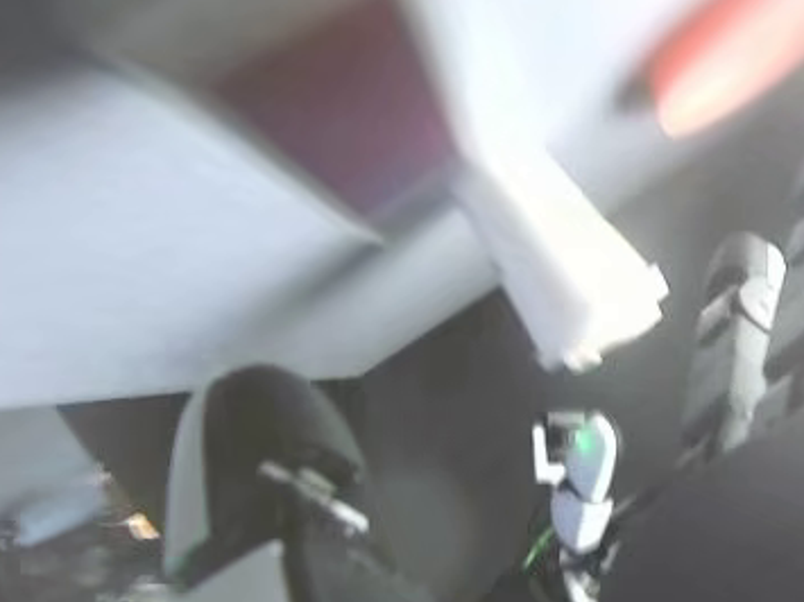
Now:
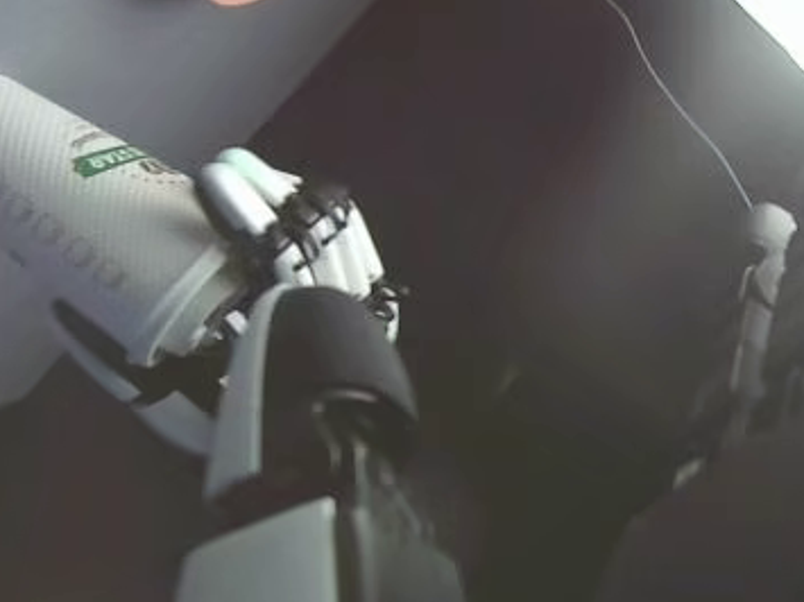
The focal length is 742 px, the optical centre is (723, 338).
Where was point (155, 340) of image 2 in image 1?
[564, 349]
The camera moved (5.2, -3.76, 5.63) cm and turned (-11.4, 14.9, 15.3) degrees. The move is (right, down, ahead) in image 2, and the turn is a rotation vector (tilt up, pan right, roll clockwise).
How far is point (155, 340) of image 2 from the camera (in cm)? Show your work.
Same point in image 1: (564, 349)
Lens distortion: small
Corrected for the turn = (564, 349) rotated by (11.4, -14.9, -15.3) degrees = (333, 269)
Parallax in x = 333 - 155 = 178 px
Pixels from centre = 333 - 723 = -390 px
Depth = (focal length × move right - pixels from centre × move ahead) / parallax = (742 × 5.2 - (-390) × 5.63) / 178 = (3858.4 - (-2195.7)) / 178 = 6054.1 / 178 = 34.0 cm
